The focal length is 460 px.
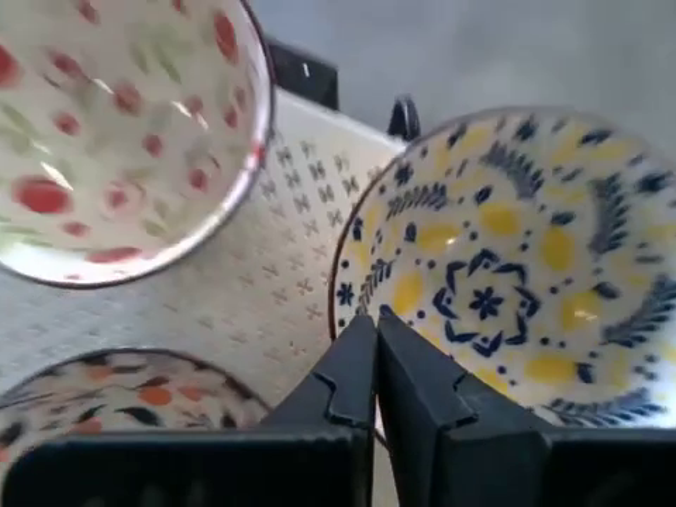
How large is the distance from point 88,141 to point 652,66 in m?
1.493

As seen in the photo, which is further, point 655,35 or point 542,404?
point 655,35

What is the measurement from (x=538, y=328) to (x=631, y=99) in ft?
4.406

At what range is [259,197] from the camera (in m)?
0.198

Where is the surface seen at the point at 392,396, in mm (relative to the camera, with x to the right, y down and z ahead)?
(10, 26, 84)

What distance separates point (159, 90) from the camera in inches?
7.60

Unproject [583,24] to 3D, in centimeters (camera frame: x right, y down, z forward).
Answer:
(68.3, -63.6, 125.9)

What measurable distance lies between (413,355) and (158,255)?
95 mm

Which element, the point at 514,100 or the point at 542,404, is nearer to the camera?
the point at 542,404

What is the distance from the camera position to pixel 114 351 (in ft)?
0.609

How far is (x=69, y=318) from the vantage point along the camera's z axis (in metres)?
0.194

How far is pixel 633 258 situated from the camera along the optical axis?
6.43 inches

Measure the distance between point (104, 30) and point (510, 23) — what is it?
134.0cm

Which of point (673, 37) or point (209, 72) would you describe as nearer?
point (209, 72)

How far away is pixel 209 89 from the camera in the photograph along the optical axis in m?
0.186

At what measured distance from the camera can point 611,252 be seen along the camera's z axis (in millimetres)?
166

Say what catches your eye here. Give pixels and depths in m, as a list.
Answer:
- blue-and-yellow patterned bowl (547, 268): 0.177 m

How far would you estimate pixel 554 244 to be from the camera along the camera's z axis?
174 mm
